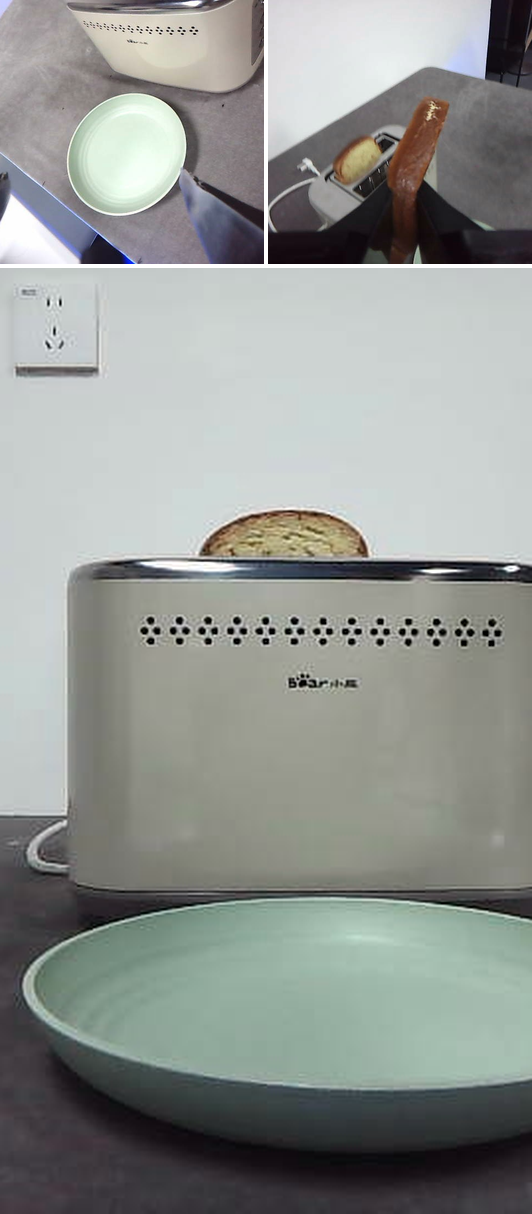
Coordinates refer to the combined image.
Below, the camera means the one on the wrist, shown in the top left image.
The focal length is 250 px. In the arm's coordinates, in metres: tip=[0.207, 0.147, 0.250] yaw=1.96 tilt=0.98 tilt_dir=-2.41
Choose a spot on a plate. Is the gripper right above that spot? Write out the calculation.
Plate: at (126, 151)
Spot straight below the gripper: (178, 236)
Error right in the image ≈ -0.059 m
Error up in the image ≈ 0.127 m
Image right, in the arm's axes = (cos(yaw), sin(yaw)) = (cos(1.96), sin(1.96)) = (-0.379, 0.925)
Image up, in the arm's axes = (-sin(yaw), cos(yaw)) = (-0.925, -0.379)
Move = error right * image right + error up * image up = -0.059 * (-0.379, 0.925) + 0.127 * (-0.925, -0.379) = (-0.095, -0.103) m
Target = tip + move = (0.207, 0.147) + (-0.095, -0.103) = (0.112, 0.044) m
Length of the move = sqrt((-0.095)^2 + (-0.103)^2) = 0.140 m
Lined up (within 0.02 m)? 0.140 >= 0.02, so no
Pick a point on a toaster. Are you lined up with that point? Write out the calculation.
Toaster: at (176, 44)
Spot straight below the gripper: (178, 236)
Error right in the image ≈ 0.049 m
Error up in the image ≈ 0.192 m
Image right, in the arm's axes = (cos(yaw), sin(yaw)) = (cos(1.96), sin(1.96)) = (-0.379, 0.925)
Image up, in the arm's axes = (-sin(yaw), cos(yaw)) = (-0.925, -0.379)
Move = error right * image right + error up * image up = 0.049 * (-0.379, 0.925) + 0.192 * (-0.925, -0.379) = (-0.196, -0.027) m
Target = tip + move = (0.207, 0.147) + (-0.196, -0.027) = (0.011, 0.120) m
Length of the move = sqrt((-0.196)^2 + (-0.027)^2) = 0.198 m
Lined up (within 0.02 m)? 0.198 >= 0.02, so no
